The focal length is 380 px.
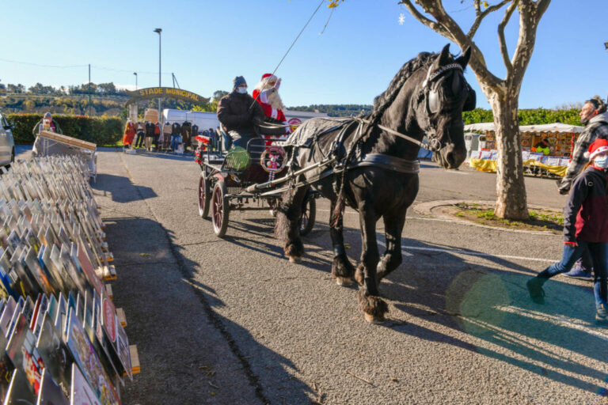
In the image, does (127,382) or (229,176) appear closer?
(127,382)

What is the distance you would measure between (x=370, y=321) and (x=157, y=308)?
201 cm

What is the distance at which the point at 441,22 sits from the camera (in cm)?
774

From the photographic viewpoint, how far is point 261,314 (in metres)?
3.62

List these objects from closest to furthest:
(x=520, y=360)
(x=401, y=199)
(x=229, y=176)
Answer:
(x=520, y=360) < (x=401, y=199) < (x=229, y=176)

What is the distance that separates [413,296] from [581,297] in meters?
1.98

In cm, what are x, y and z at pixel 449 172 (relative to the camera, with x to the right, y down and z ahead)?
(752, -158, 1981)

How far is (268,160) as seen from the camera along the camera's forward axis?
5.74 metres

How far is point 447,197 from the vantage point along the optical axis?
11.9m

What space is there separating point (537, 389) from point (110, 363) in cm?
282

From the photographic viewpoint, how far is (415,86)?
10.9 feet

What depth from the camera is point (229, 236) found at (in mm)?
6191

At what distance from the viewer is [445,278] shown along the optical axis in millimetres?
4816

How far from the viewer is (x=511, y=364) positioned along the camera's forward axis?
3.02 metres

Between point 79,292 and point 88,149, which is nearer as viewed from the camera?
point 79,292

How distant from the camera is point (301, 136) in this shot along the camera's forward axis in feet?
16.7

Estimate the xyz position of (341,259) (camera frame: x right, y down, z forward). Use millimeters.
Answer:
(439, 670, 4469)

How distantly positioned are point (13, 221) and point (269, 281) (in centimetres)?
252

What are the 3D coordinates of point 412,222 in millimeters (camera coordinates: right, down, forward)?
(2259, 422, 8000)

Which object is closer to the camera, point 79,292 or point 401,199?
point 79,292

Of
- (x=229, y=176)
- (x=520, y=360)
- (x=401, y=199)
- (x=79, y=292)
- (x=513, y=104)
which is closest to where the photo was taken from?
(x=79, y=292)

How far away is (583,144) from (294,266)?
3.80 meters

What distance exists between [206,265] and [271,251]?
106 centimetres
